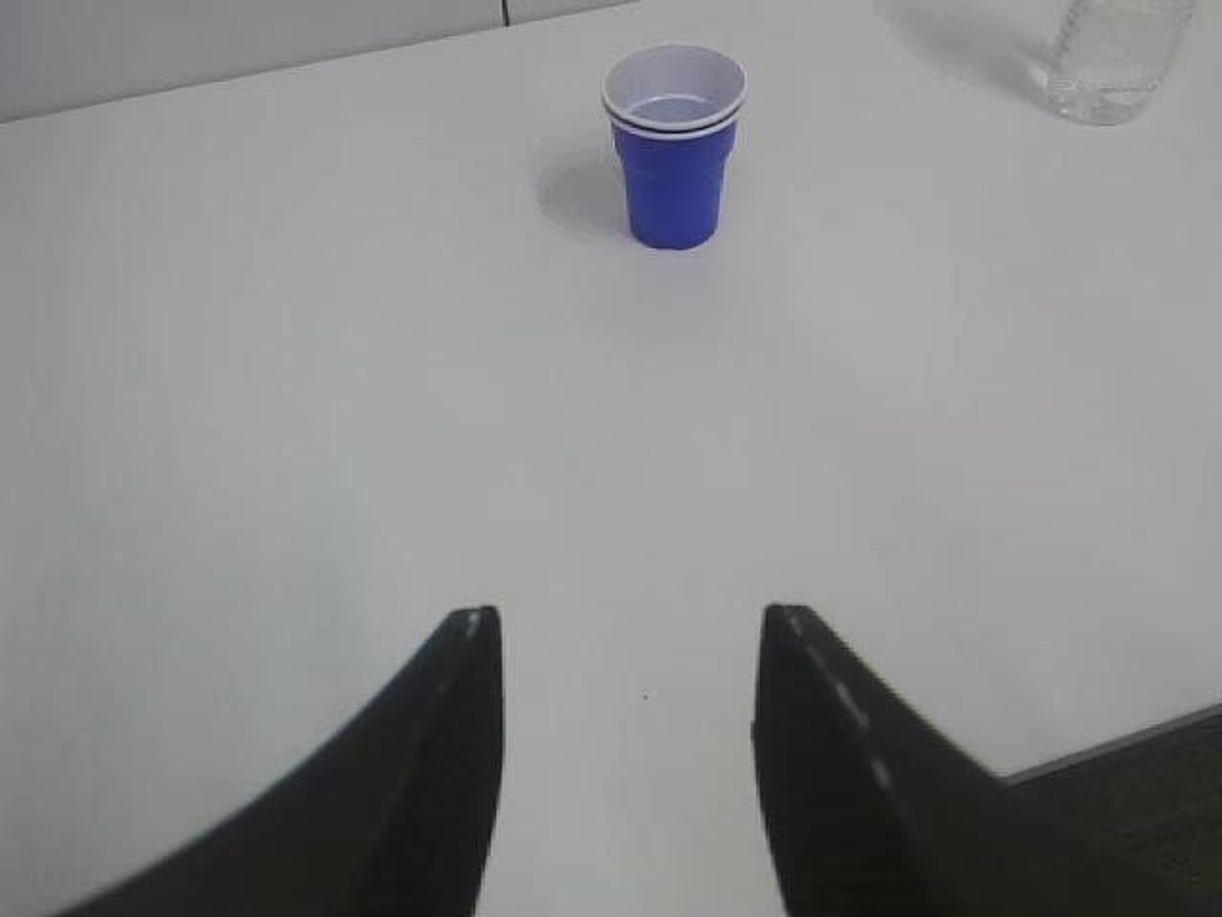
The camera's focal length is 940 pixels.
Input: if the fingers only open to 1 in, is the cup narrow enough for them? Yes or no?
Output: No.
Input: The cup doesn't move. Which way, right or left, does the bottle need to travel in the image to reach it?
Output: left
